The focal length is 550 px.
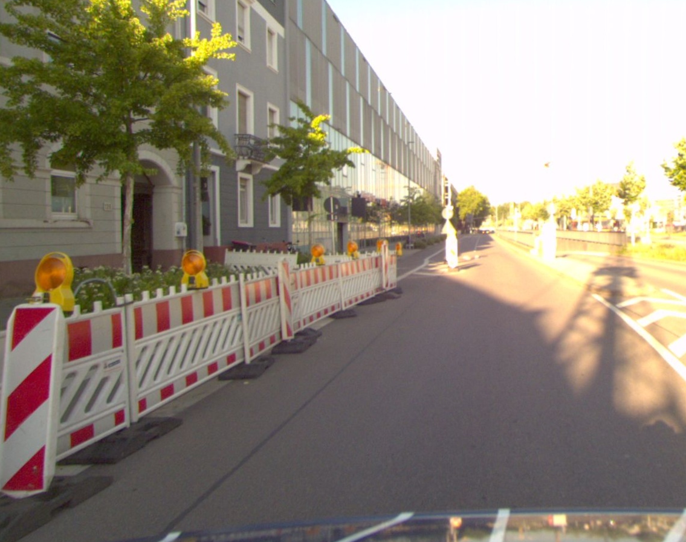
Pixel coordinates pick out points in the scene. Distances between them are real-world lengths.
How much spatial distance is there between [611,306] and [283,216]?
71.3ft

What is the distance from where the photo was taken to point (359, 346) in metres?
8.58

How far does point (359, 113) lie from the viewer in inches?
1876

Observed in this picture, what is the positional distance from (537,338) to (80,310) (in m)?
7.40

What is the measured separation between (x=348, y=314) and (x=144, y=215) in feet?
38.5

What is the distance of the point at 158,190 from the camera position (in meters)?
20.6

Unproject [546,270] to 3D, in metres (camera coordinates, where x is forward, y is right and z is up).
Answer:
(20.47, 8.03, -0.04)

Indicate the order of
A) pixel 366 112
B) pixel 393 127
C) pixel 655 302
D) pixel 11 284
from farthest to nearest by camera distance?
1. pixel 393 127
2. pixel 366 112
3. pixel 11 284
4. pixel 655 302

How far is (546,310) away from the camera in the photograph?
1049 cm

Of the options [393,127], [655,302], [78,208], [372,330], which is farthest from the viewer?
[393,127]

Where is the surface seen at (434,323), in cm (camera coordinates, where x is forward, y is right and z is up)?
(993, 170, -95)

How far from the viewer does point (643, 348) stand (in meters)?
6.69

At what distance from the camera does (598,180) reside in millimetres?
42061

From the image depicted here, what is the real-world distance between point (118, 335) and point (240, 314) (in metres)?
2.08

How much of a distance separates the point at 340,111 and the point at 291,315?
3547 cm

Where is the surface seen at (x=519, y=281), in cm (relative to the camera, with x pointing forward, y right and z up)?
(1658, 557, -39)

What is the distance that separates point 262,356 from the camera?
7.33 meters

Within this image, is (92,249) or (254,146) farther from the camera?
(254,146)

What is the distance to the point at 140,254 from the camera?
2101 cm

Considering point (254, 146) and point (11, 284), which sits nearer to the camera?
point (11, 284)

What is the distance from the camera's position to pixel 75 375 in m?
4.42

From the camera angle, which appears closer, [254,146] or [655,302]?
[655,302]

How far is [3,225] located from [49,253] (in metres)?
1.45
